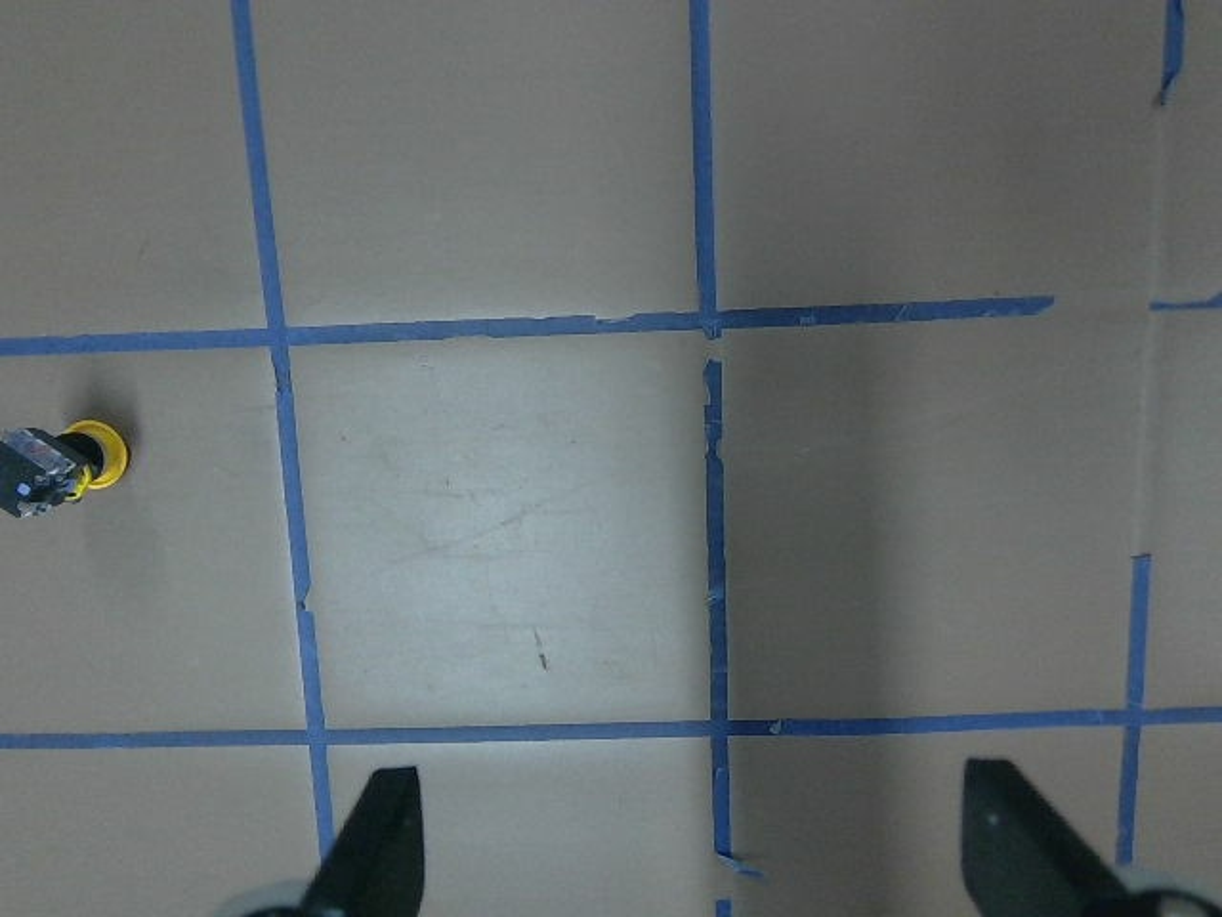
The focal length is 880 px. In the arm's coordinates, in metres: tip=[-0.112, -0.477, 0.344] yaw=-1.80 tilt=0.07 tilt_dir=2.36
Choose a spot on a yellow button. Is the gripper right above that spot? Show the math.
Yellow button: at (63, 465)
Spot straight below the gripper: (659, 466)
Offset right in the picture ≈ -0.307 m
Offset up in the picture ≈ 0.012 m
Picture right, in the arm's axes = (cos(yaw), sin(yaw)) = (cos(-1.80), sin(-1.80)) = (-0.227, -0.974)
Picture up, in the arm's axes = (-sin(yaw), cos(yaw)) = (0.974, -0.227)
Move = offset right × picture right + offset up × picture up = -0.307 × (-0.227, -0.974) + 0.012 × (0.974, -0.227) = (0.081, 0.296) m
New position = tip + move = (-0.112, -0.477) + (0.081, 0.296) = (-0.031, -0.181) m
Length of the move = √(0.081² + 0.296²) = 0.307 m
Lined up (within 0.02 m)? 0.307 ≥ 0.02, so no
